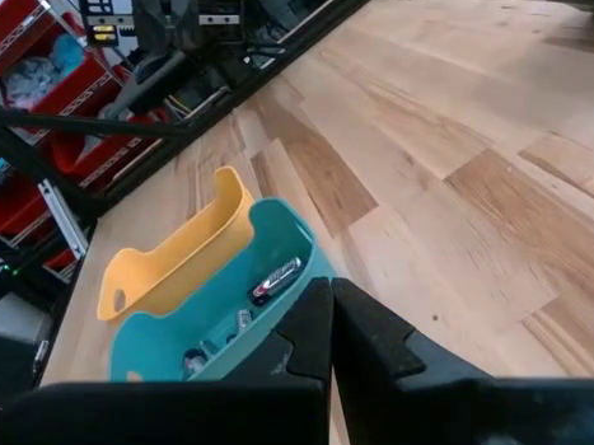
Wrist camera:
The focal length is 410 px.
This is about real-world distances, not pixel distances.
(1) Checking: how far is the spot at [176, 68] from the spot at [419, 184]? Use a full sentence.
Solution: Measured in 3D, the distance from the spot at [176, 68] to the spot at [419, 184] is 98.4 cm.
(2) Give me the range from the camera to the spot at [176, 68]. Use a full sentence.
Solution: The spot at [176, 68] lies at roughly 110.6 cm from the camera.
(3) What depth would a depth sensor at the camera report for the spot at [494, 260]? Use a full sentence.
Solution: The estimated depth of the spot at [494, 260] from the camera is 22.3 cm.
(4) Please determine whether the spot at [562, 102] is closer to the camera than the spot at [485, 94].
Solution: yes
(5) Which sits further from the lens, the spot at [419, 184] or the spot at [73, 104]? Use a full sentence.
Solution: Comparing the spot at [419, 184] and the spot at [73, 104], the more distant object is the spot at [73, 104].
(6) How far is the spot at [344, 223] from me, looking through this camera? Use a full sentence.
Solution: The distance between the lens and the spot at [344, 223] is 32.1 cm.
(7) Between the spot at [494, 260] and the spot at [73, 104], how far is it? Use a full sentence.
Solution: The straight-line distance between the spot at [73, 104] and the spot at [494, 260] is 240.3 cm.
